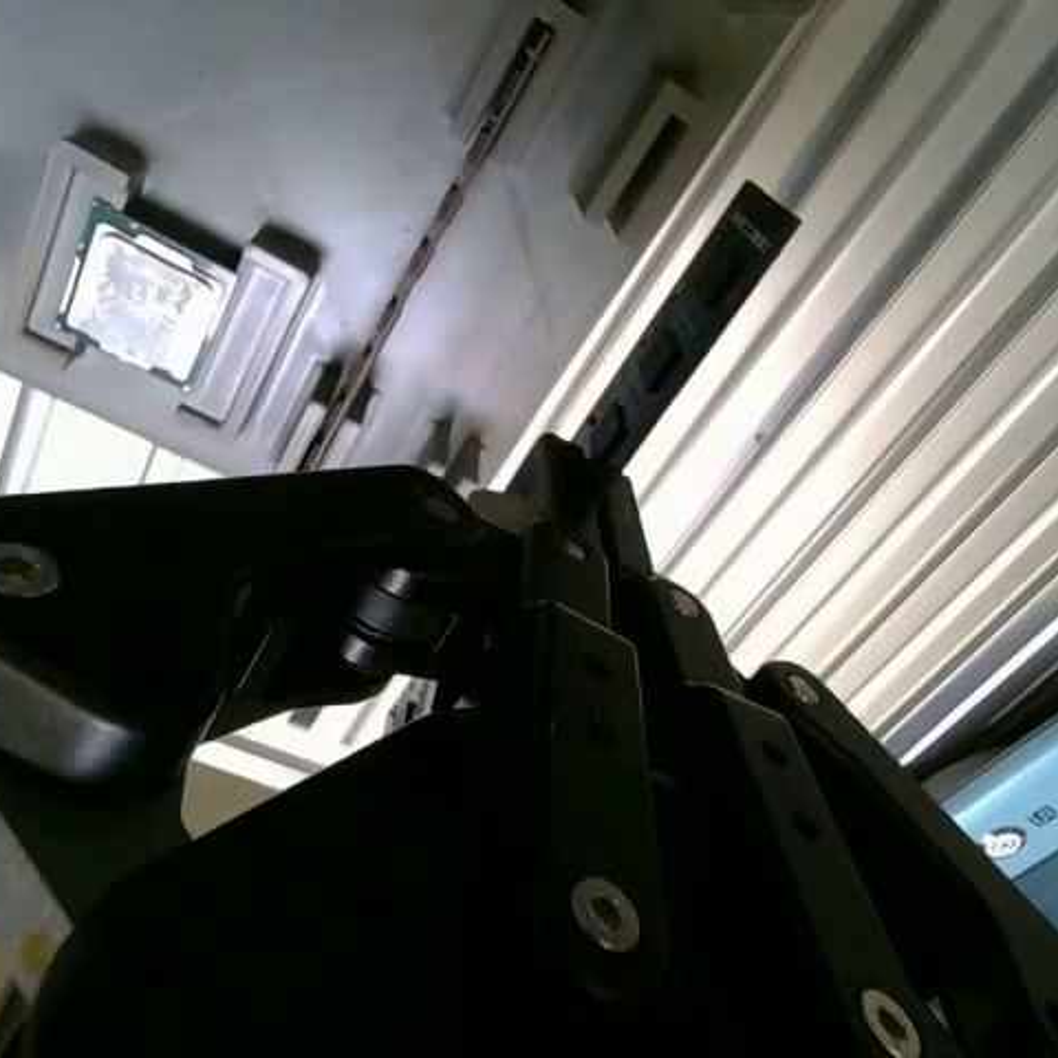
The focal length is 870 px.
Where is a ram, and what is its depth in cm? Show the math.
Position in the image: (684, 331)
Endpoints: (595, 459), (773, 202)
Apparent size = sqrt((773 - 595)^2 + (459 - 202)^2) = 313 px
Real size ≈ 4.9 cm
Distance from the camera = focal length * real size / apparent size = 870 * 4.9 / 313 = 13.6 cm
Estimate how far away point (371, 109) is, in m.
0.210
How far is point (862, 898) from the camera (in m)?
0.075
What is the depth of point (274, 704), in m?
0.095
